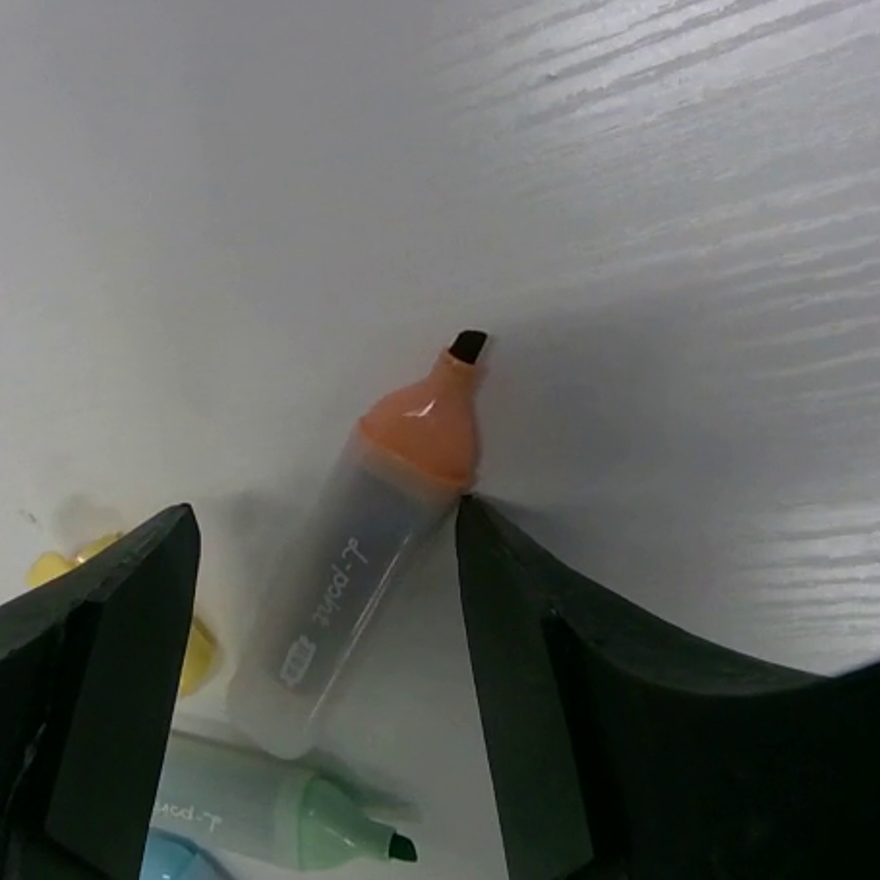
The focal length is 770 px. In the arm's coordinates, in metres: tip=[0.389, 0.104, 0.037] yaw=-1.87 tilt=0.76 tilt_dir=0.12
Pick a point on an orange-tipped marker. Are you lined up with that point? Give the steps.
Orange-tipped marker: at (370, 554)
Spot straight below the gripper: (346, 505)
Error right in the picture: about 0.005 m
Error up in the picture: about -0.010 m
Picture right, in the arm's axes = (cos(yaw), sin(yaw)) = (cos(-1.87), sin(-1.87)) = (-0.295, -0.956)
Picture up, in the arm's axes = (-sin(yaw), cos(yaw)) = (0.956, -0.295)
Move = error right * picture right + error up * picture up = 0.005 * (-0.295, -0.956) + (-0.010) * (0.956, -0.295) = (-0.011, -0.002) m
Target = tip + move = (0.389, 0.104) + (-0.011, -0.002) = (0.378, 0.102) m
Distance to move = sqrt((-0.011)^2 + (-0.002)^2) = 0.011 m
Lined up (within 0.02 m)? 0.011 < 0.02, so yes
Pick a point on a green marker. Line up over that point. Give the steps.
Green marker: at (294, 811)
Spot straight below the gripper: (346, 505)
Error right in the picture: about -0.012 m
Error up in the picture: about -0.072 m
Picture right, in the arm's axes = (cos(yaw), sin(yaw)) = (cos(-1.87), sin(-1.87)) = (-0.295, -0.956)
Picture up, in the arm's axes = (-sin(yaw), cos(yaw)) = (0.956, -0.295)
Move = error right * picture right + error up * picture up = -0.012 * (-0.295, -0.956) + (-0.072) * (0.956, -0.295) = (-0.065, 0.033) m
Target = tip + move = (0.389, 0.104) + (-0.065, 0.033) = (0.324, 0.137) m
Distance to move = sqrt((-0.065)^2 + 0.033^2) = 0.073 m
Already lined up (within 0.02 m)? 0.073 >= 0.02, so no
